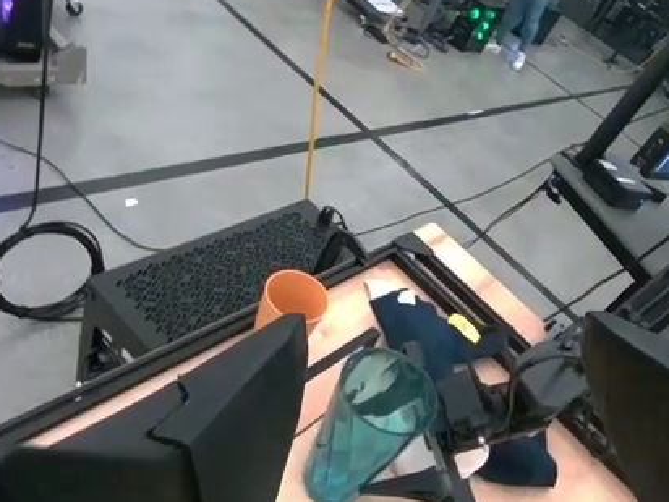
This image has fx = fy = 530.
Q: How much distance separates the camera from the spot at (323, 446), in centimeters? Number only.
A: 51.4
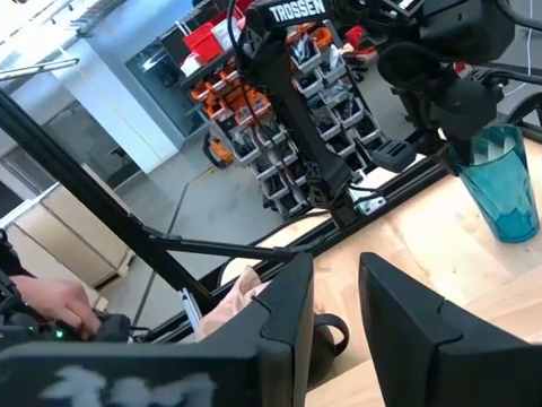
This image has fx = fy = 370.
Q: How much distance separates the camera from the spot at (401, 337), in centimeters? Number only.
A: 7.1
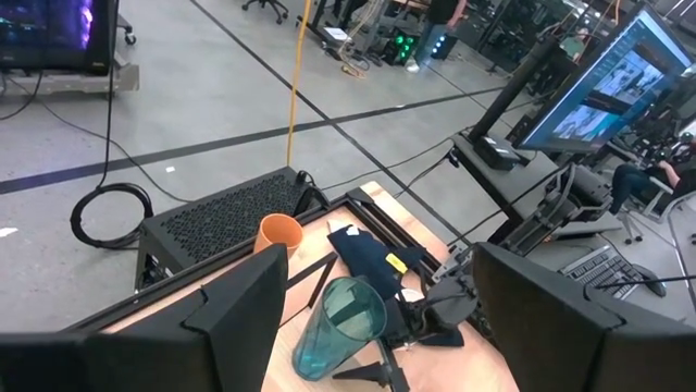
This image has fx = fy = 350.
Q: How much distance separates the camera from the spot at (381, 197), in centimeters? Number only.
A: 102.5
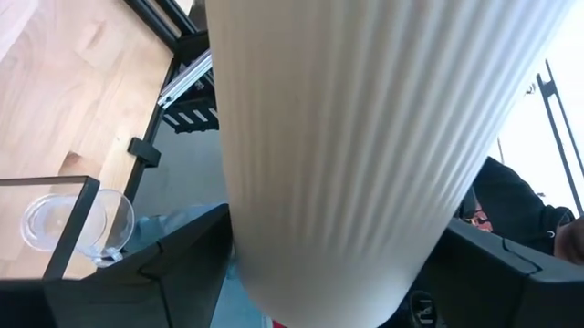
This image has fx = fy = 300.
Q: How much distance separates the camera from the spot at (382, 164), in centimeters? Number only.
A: 5.8
